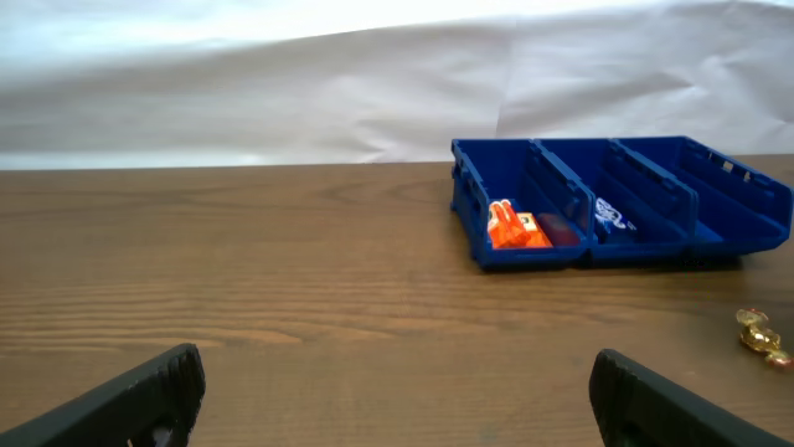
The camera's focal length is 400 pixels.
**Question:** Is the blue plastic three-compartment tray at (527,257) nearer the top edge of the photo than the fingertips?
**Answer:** Yes.

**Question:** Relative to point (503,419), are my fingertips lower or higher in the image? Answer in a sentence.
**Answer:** In the image, the fingertips appear higher than point (503,419).

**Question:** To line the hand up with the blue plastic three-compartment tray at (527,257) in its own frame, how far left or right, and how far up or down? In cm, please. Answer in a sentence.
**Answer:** In the gripper's own frame, pointing the fingers straight at the blue plastic three-compartment tray at (527,257) calls for a shift of 11.3 centimeters to the right and 11.9 centimeters down.

